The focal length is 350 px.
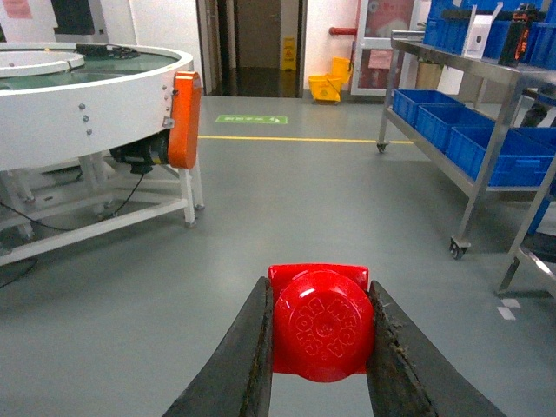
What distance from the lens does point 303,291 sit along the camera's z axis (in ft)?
0.29

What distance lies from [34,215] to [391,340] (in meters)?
2.14

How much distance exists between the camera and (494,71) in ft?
4.88

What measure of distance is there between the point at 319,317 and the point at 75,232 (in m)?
1.81

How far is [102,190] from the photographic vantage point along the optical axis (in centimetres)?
202.7

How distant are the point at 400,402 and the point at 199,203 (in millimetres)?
2146

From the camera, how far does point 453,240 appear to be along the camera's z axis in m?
1.80

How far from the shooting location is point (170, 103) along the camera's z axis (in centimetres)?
157.2

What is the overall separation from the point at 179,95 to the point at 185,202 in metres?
0.58

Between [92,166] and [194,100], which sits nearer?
[194,100]

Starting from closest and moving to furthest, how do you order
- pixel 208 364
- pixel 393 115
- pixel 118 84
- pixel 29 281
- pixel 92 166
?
pixel 208 364 < pixel 118 84 < pixel 29 281 < pixel 92 166 < pixel 393 115

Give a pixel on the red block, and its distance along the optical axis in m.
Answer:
(321, 323), 0.084 m

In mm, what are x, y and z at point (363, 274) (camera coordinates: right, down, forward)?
(23, 17, 101)

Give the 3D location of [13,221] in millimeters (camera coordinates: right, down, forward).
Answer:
(-1321, 17, 1717)

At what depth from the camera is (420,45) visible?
2.35 metres

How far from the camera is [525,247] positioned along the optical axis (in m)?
1.43

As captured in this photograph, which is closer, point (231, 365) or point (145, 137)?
point (231, 365)

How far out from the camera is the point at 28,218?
1.74 metres
